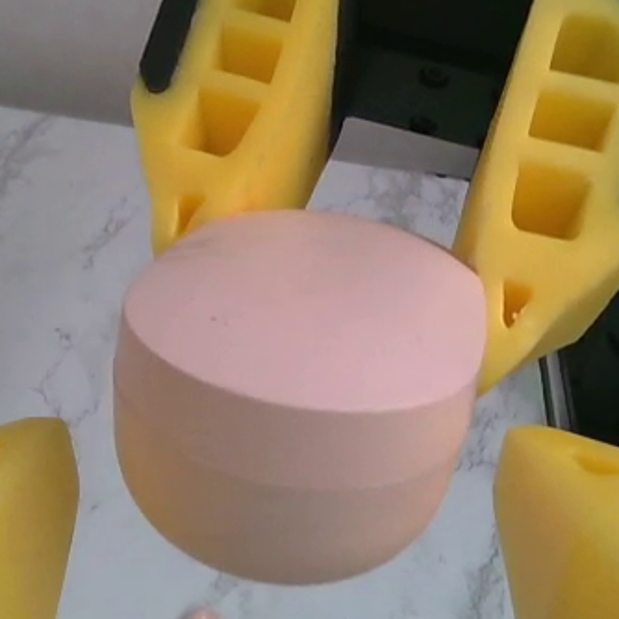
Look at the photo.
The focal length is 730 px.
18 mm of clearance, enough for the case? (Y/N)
N.
